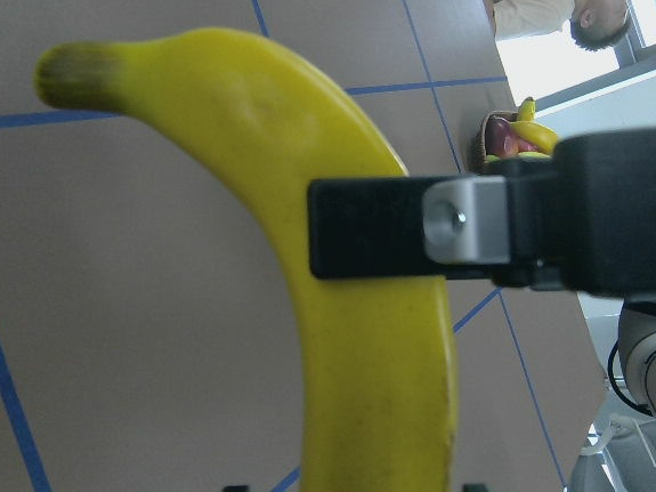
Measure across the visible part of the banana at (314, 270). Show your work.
True span ≈ 12.4 cm
Opposite edges: (160, 39), (449, 472)
Span in the image = √((449 - 160)² + (472 - 39)²) = 521 px
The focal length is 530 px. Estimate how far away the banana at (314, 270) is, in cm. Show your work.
Distance from the camera = focal length · true span / span in the image = 530 · 12.4 / 521 = 12.6 cm
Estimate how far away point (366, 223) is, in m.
0.115
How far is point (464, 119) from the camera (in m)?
1.045
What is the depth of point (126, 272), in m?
0.461
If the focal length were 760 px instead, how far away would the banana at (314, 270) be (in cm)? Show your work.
Distance from the camera = focal length · true span / span in the image = 760 · 12.4 / 521 = 18.1 cm
